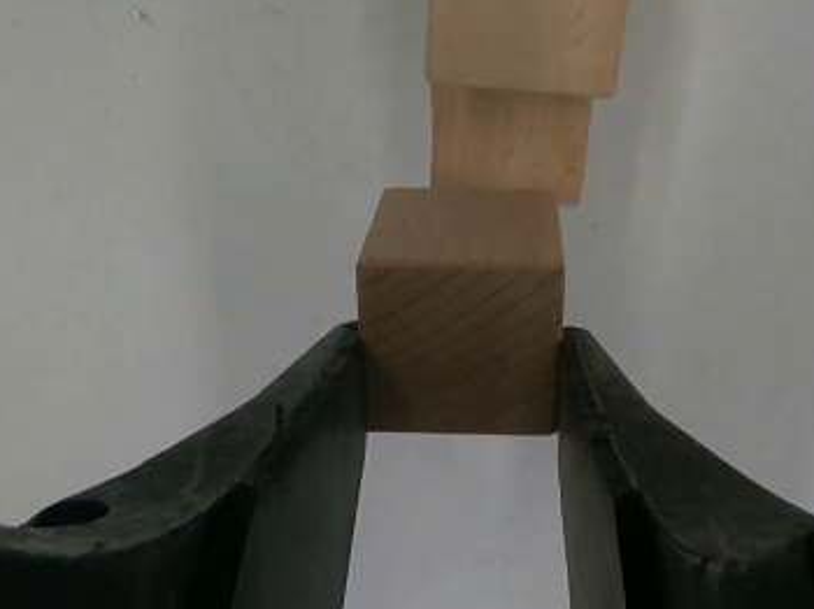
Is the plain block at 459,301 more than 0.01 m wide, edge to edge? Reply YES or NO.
YES

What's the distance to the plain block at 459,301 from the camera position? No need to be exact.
0.13 m

